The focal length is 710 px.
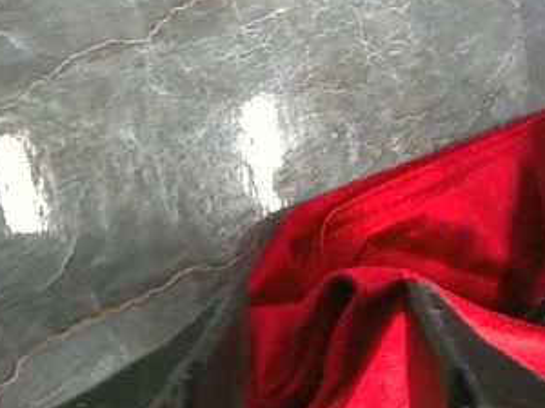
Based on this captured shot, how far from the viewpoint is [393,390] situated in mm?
158

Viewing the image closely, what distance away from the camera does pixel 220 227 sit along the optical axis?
0.164 meters

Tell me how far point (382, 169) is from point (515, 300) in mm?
70

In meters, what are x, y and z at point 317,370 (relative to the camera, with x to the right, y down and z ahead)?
(0.010, 0.037, 0.156)

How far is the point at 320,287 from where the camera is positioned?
16.2 centimetres

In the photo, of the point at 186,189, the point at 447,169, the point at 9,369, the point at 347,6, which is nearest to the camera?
the point at 9,369

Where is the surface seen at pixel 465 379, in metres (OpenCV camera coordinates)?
(0.025, 0.023, 0.090)

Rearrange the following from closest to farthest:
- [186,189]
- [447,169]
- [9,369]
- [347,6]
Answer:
[9,369] < [186,189] < [347,6] < [447,169]

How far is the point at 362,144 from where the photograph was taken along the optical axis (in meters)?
0.190

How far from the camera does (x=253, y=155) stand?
0.552ft

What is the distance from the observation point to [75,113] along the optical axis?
0.142 meters

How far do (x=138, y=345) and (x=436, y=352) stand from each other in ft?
0.245

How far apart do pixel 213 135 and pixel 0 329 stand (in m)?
0.059

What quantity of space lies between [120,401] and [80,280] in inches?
2.40

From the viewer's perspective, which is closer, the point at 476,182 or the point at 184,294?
the point at 184,294

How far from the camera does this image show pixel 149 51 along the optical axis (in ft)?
0.493

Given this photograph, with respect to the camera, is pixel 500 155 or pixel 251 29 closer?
pixel 251 29

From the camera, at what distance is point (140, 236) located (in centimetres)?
15.2

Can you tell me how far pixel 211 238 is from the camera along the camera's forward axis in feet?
0.534

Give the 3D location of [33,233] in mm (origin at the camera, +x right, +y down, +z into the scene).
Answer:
(-45, 6, 139)

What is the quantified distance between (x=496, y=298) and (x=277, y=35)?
0.365ft

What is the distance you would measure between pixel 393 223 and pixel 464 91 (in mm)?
52

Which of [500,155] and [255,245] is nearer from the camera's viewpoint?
[255,245]
